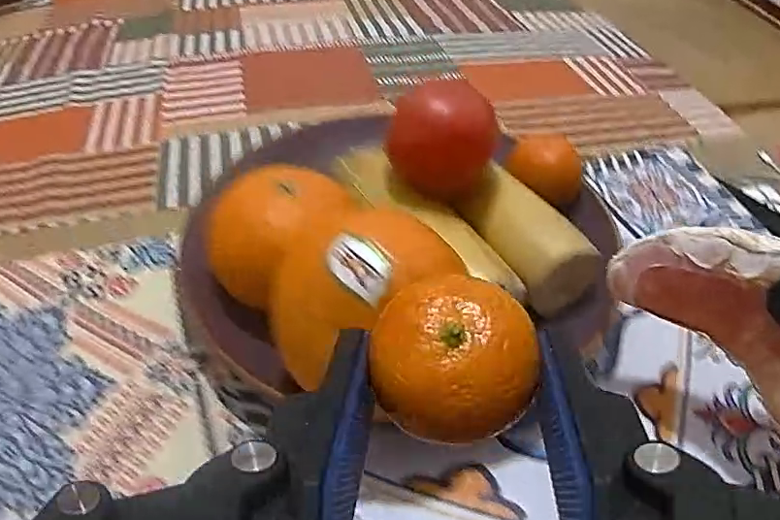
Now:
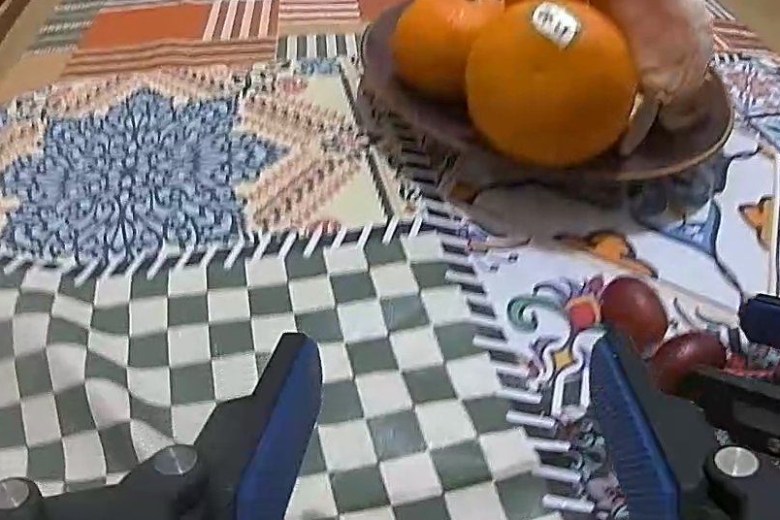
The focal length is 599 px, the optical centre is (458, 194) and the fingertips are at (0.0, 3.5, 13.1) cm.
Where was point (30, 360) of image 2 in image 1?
out of view
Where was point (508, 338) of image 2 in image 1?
out of view
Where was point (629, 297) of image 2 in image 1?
out of view
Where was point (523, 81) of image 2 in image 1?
[328, 333]
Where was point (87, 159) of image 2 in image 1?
out of view
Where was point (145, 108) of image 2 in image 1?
out of view
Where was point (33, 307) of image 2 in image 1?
out of view
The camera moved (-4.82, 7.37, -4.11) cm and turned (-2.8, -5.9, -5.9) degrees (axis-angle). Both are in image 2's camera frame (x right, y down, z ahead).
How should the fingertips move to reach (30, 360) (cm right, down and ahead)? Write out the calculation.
Match in image 1: out of view, so can't triangulate
Estimated depth ~ 15.2 cm
Right of the camera ~ -13.9 cm
Down from the camera ~ 5.4 cm
Offset = (right, down, depth) - fingertips = (-13.9, 5.4, 15.2) - (0.0, 3.5, 13.1) = (-13.9, 1.9, 2.1) cm
Between the fingers? no
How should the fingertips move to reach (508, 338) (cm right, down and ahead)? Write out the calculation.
Match in image 1: out of view, so can't triangulate
Estimated depth ~ 20.0 cm
Right of the camera = (x - centre x) * depth / focal length = (508 - 458) * 20.0 / 599 = 1.7 cm
Down from the camera = (y - centre y) * depth / focal length = (338 - 194) * 20.0 / 599 = 4.8 cm
Offset = (right, down, depth) - fingertips = (1.7, 4.8, 20.0) - (0.0, 3.5, 13.1) = (1.7, 1.3, 6.9) cm
Between the fingers? no
